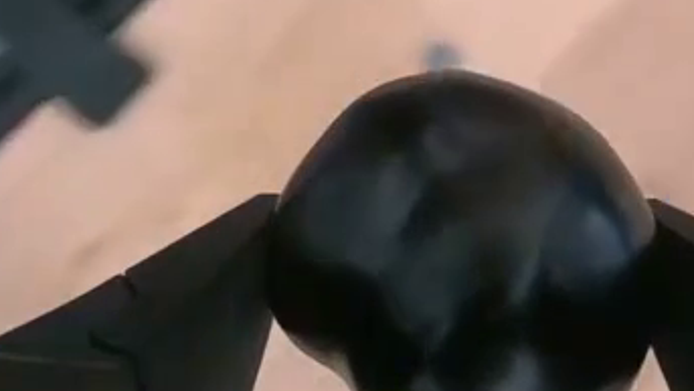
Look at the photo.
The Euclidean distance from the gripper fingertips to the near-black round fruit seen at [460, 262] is 3.1 cm.
